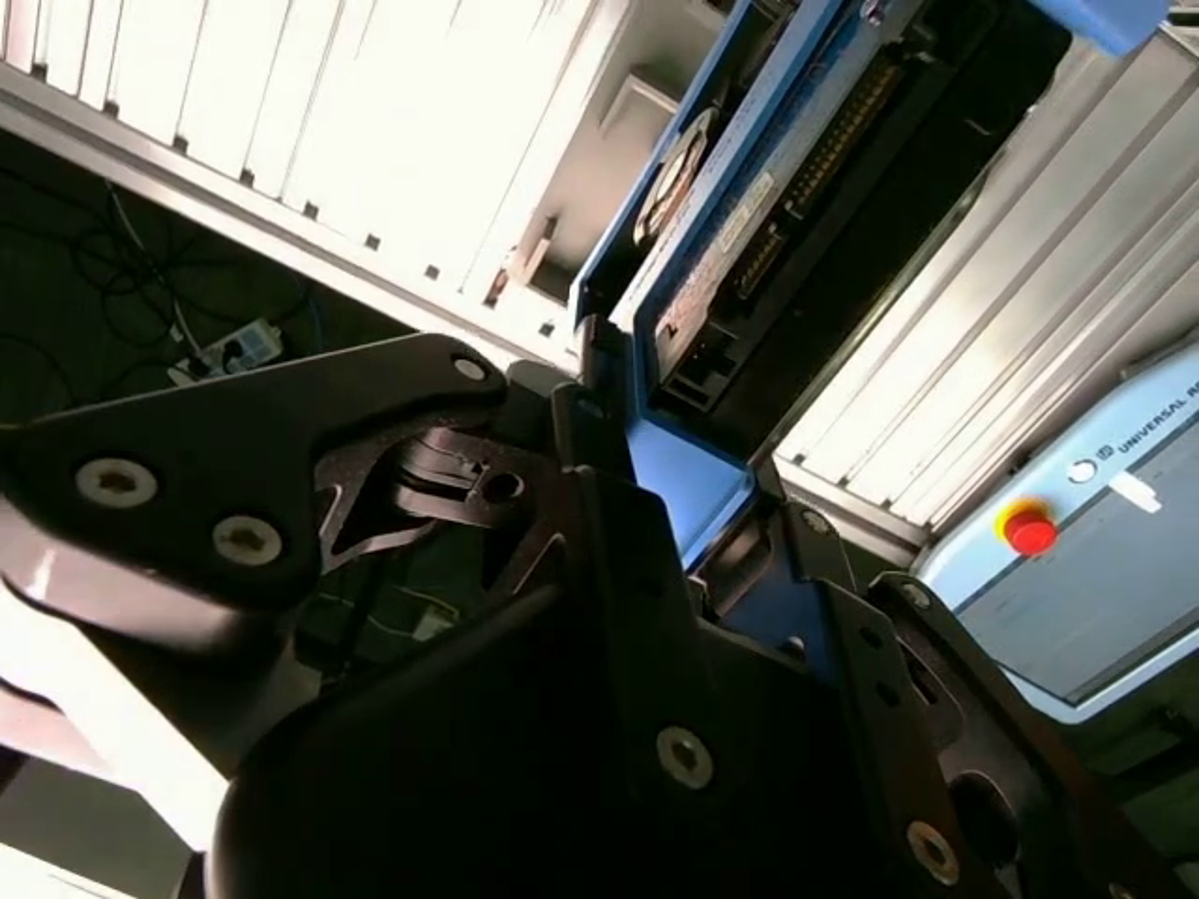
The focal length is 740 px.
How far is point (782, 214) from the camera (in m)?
0.122
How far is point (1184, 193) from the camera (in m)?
0.425
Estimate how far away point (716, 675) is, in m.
0.085
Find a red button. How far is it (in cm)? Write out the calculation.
Position in the image: (1031, 532)
Edges: (1013, 515), (1047, 549)
Span in pixels = √((1047 - 1013)² + (549 - 515)²) = 48 px
Actual span ≈ 3.0 cm
Depth = focal length × actual span / span in pixels = 740 × 3.0 / 48 = 46.2 cm
